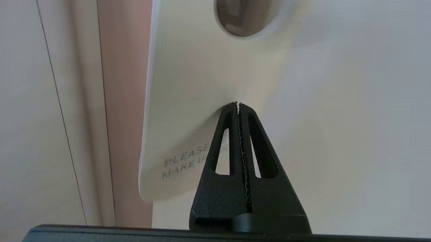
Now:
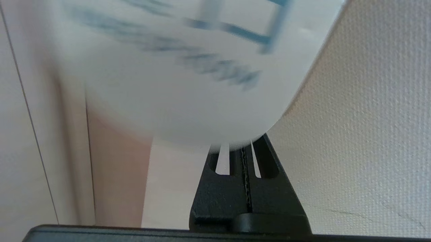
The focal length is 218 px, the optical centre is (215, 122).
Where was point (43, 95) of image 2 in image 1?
[74, 118]
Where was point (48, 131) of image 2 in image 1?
[78, 146]
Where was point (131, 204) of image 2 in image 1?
[145, 205]
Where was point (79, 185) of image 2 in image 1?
[101, 190]
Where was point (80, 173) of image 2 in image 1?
[102, 181]
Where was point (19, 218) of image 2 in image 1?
[55, 218]
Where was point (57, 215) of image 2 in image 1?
[84, 216]
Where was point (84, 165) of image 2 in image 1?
[105, 173]
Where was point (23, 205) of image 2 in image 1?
[59, 207]
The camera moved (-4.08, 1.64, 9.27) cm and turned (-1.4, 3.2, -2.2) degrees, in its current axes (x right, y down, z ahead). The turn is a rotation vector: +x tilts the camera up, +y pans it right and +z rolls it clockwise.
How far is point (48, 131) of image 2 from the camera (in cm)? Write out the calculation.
In image 1: (78, 146)
Lens distortion: small
Corrected for the turn = (78, 146) rotated by (1.4, -3.2, 2.2) degrees = (60, 136)
Shift in x = 60 - 48 = 12 px
Pixels from centre = 60 - 215 = -155 px
Depth = (focal length * move right - pixels from centre * move ahead) / shift = (218 * (-4.08) - (-155) * 9.27) / 12 = (-889.44 - (-1436.85)) / 12 = 547.41 / 12 = 45.6 cm
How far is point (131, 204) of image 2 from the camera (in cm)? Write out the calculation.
In image 1: (145, 205)
Lens distortion: small
Corrected for the turn = (145, 205) rotated by (1.4, -3.2, 2.2) degrees = (129, 198)
Shift in y = 198 - 204 = -6 px, too small to triangulate
Depth by eye ≈ 52.3 cm
